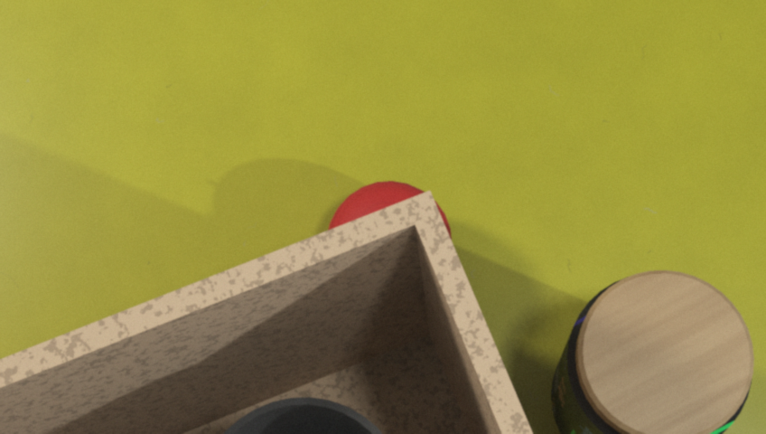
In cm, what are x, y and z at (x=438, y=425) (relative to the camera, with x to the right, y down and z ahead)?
(2.9, 10.9, 67.5)

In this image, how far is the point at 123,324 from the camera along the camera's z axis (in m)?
0.477

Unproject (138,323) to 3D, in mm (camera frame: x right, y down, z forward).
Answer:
(-91, 39, 476)

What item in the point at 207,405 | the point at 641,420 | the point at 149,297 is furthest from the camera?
the point at 149,297

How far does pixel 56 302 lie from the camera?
2.327 feet

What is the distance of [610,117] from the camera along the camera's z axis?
72.0 cm

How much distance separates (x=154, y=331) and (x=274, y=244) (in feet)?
0.764

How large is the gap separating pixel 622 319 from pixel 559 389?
0.254 ft

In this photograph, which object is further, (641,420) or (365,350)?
(365,350)

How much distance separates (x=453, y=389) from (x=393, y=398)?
33 millimetres

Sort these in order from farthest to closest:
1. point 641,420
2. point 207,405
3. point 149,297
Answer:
point 149,297, point 207,405, point 641,420

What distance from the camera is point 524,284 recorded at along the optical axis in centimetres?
69.6

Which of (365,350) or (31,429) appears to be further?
(365,350)

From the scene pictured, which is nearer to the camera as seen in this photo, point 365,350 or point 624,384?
point 624,384

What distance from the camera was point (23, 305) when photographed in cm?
71.0

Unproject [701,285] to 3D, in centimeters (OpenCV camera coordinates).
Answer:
(13.7, 2.9, 55.2)

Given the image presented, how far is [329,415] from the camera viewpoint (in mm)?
522

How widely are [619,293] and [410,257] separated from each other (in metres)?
0.097

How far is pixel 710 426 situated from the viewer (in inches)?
21.07

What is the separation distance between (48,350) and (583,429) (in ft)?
0.817

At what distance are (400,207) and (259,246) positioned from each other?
24.1 cm

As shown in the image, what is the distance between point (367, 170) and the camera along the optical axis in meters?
0.720

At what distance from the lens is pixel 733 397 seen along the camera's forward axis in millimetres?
538
